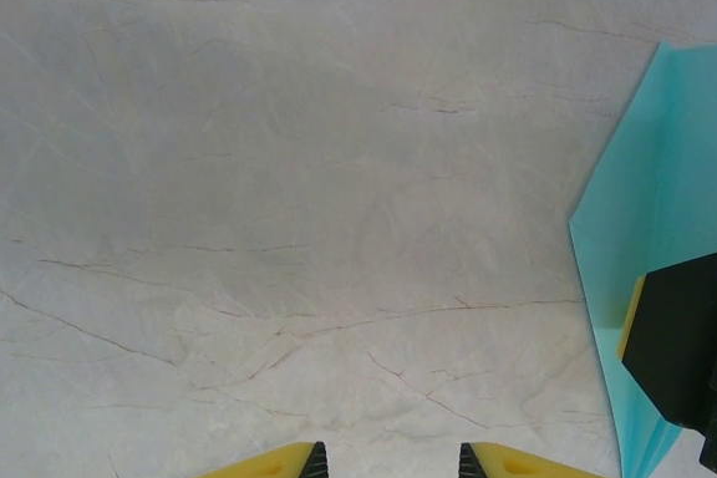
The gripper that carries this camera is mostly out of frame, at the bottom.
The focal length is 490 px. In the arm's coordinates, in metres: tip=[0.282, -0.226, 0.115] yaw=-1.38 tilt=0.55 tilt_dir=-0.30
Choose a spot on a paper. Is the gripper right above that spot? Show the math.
Paper: at (690, 178)
Going straight down, the gripper lands at: (318, 382)
Gap right in the image ≈ 0.172 m
Gap up in the image ≈ 0.087 m
Image right, in the arm's axes = (cos(yaw), sin(yaw)) = (cos(-1.38), sin(-1.38)) = (0.190, -0.982)
Image up, in the arm's axes = (-sin(yaw), cos(yaw)) = (0.982, 0.190)
Move = gap right × image right + gap up × image up = 0.172 × (0.190, -0.982) + 0.087 × (0.982, 0.190) = (0.118, -0.152) m
Target = tip + move = (0.282, -0.226) + (0.118, -0.152) = (0.400, -0.378) m
Length of the move = √(0.118² + (-0.152)²) = 0.192 m
Lined up (within 0.02 m)? 0.192 ≥ 0.02, so no
